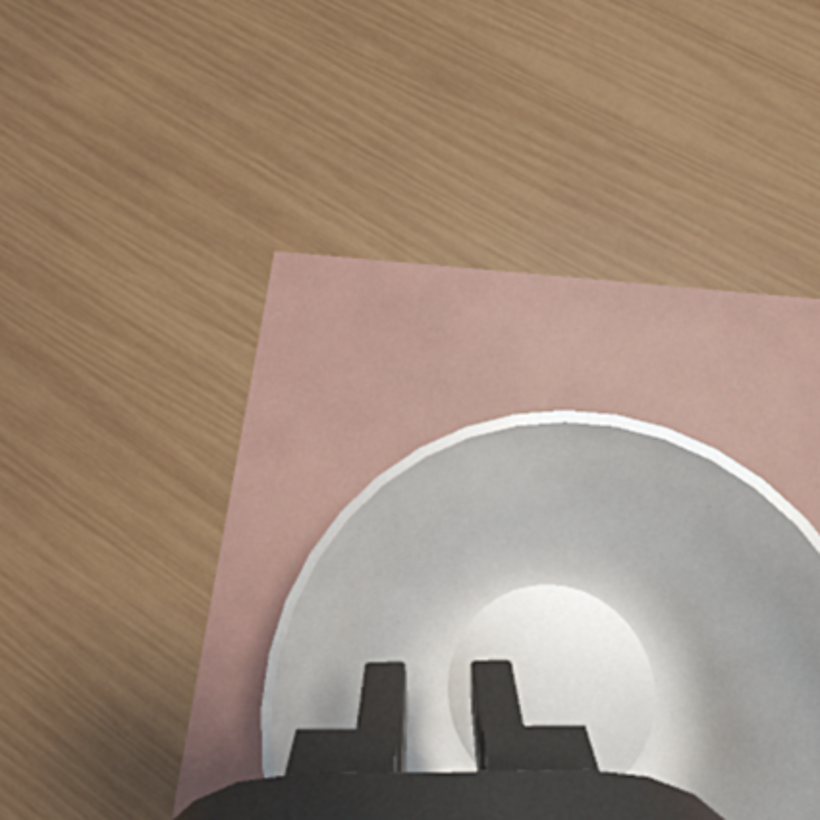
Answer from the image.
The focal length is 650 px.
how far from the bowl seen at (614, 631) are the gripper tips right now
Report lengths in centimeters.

10.1 cm

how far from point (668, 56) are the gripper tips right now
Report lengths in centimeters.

28.0 cm

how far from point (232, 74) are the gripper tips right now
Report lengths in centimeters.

28.0 cm

